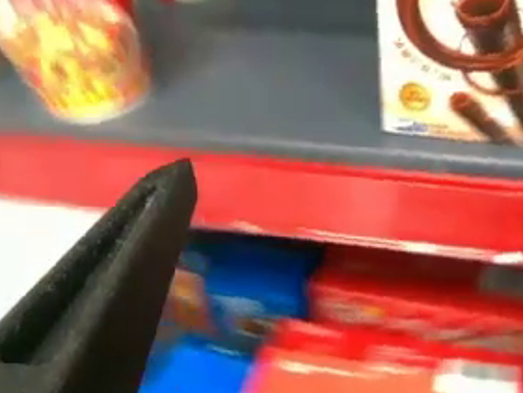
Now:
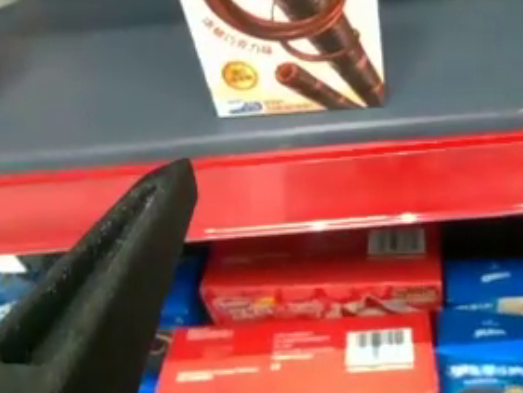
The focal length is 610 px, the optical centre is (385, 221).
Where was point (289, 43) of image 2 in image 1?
[469, 75]
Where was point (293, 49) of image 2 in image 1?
[471, 80]
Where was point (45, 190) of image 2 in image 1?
[218, 171]
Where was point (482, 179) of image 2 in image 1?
out of view
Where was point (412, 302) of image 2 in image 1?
[519, 344]
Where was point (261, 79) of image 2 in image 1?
[433, 103]
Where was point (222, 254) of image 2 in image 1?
[340, 257]
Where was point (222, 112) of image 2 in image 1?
[388, 127]
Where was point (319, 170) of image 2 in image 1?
[472, 199]
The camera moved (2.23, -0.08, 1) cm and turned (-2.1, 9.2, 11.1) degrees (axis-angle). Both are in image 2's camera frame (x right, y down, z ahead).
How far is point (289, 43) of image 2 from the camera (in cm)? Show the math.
In image 1: (469, 75)
Lens distortion: small
Corrected for the turn = (469, 75) rotated by (2.1, -9.2, -11.1) degrees = (340, 48)
Shift in x = 340 - 289 = 51 px
Pixels from centre = 340 - 385 = -45 px
Depth = (focal length * move right - pixels from centre * move ahead) / shift = (610 * 2.23 - (-45) * 1) / 51 = (1360.3 - (-45)) / 51 = 1405.3 / 51 = 27.6 cm
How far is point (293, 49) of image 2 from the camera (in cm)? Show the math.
In image 1: (471, 80)
Lens distortion: small
Corrected for the turn = (471, 80) rotated by (2.1, -9.2, -11.1) degrees = (342, 53)
Shift in x = 342 - 293 = 49 px
Pixels from centre = 342 - 385 = -43 px
Depth = (focal length * move right - pixels from centre * move ahead) / shift = (610 * 2.23 - (-43) * 1) / 49 = (1360.3 - (-43)) / 49 = 1403.3 / 49 = 28.6 cm
